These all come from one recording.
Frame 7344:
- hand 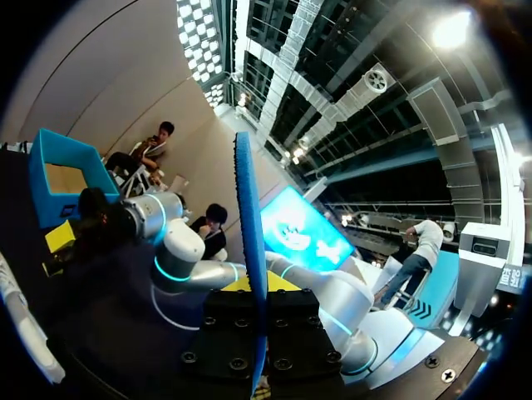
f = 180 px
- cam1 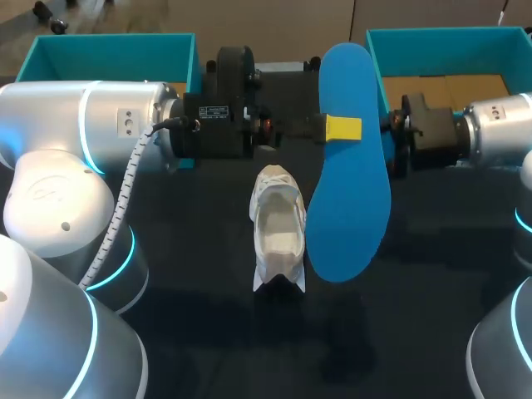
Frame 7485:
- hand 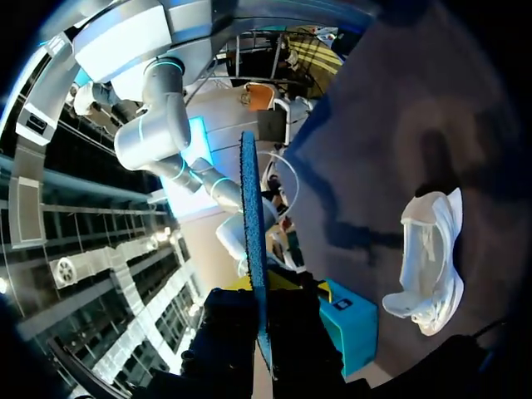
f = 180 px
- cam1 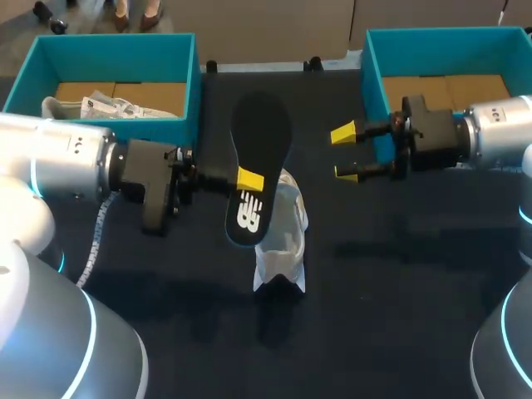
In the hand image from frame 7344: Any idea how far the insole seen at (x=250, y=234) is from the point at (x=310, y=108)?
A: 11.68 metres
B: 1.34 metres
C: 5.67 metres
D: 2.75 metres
C

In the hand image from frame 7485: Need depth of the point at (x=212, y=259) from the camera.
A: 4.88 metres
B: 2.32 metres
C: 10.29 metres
B

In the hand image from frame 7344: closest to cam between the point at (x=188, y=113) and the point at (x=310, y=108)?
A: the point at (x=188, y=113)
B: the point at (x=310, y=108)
A

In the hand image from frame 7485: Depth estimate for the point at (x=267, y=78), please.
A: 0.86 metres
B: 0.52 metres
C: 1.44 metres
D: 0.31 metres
C

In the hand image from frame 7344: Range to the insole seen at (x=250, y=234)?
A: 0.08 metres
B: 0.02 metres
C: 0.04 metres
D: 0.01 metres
A

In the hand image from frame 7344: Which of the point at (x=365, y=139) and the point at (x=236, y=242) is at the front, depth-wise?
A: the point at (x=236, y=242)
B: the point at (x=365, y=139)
A

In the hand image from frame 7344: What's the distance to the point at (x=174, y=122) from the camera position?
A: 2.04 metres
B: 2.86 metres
A

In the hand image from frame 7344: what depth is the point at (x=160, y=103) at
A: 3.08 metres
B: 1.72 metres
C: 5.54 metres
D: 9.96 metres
B

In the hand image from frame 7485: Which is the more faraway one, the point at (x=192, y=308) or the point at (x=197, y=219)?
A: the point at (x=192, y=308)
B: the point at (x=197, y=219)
A

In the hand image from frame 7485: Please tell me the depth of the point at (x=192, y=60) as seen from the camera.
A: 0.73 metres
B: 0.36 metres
B

